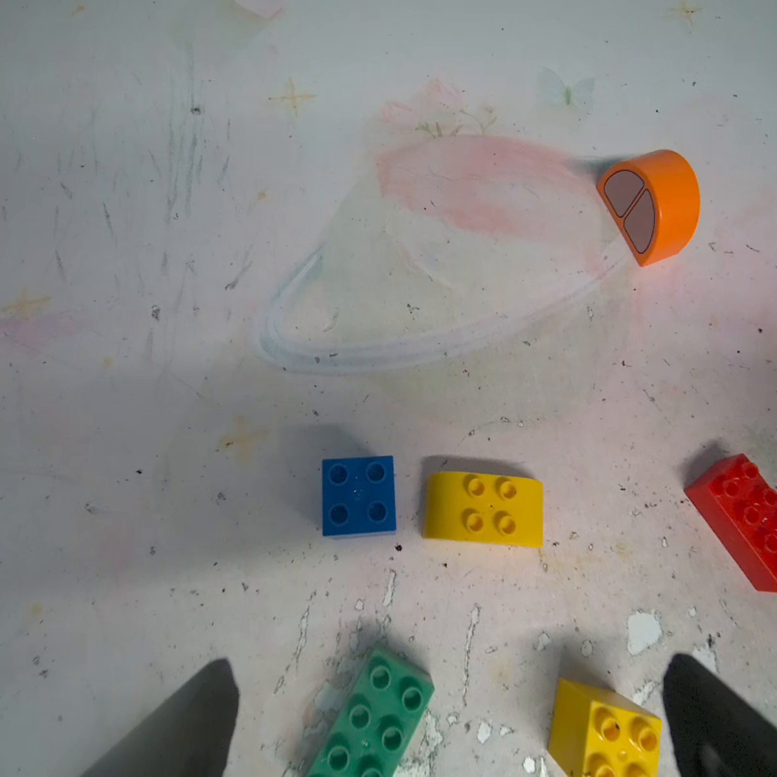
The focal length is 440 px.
(1) How much more forward travel do the fingers need to be level with the green brick at pixel (388, 700)? Use meters. Roughly is fine.
Solution: 0.06
(2) How much more forward travel do the fingers need to be level with the yellow square brick at pixel (478, 508)? Use meters. Roughly is fine.
Solution: 0.11
(3) Tell me the sideways distance I'd have to cover to line up with the green brick at pixel (388, 700). Use meters. Roughly is fine. Count right as positive.
Solution: -0.03
(4) do i go right to grab the yellow square brick at pixel (478, 508)? Write 1 for yes and 0 for no.
Solution: 1
